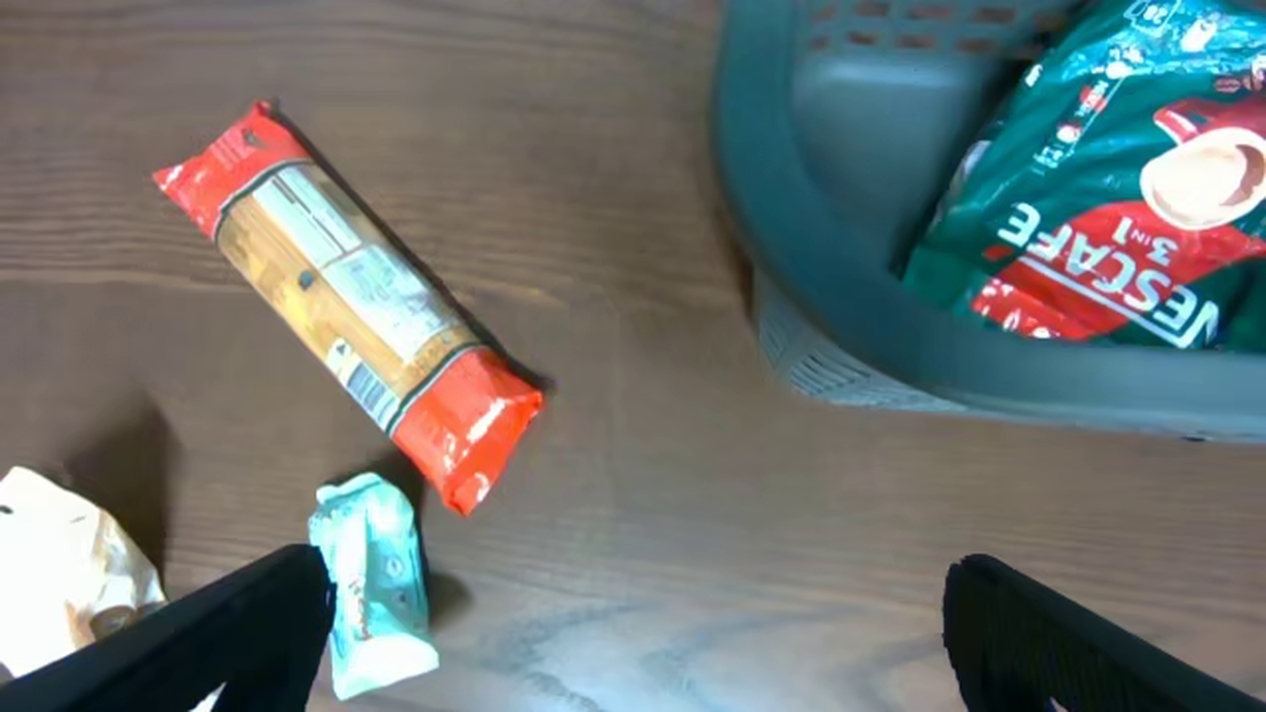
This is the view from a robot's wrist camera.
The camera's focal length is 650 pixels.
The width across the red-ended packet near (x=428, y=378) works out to 3.2 in.
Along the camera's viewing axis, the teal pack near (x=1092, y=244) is 12.8 in out.
